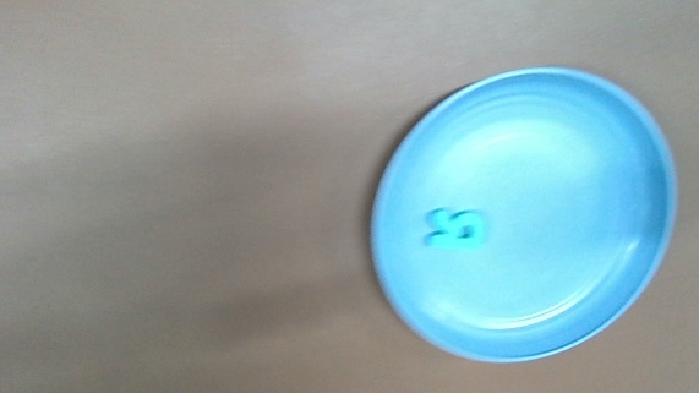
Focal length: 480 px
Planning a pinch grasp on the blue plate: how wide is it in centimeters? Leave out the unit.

19.9

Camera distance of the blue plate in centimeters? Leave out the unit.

32.2

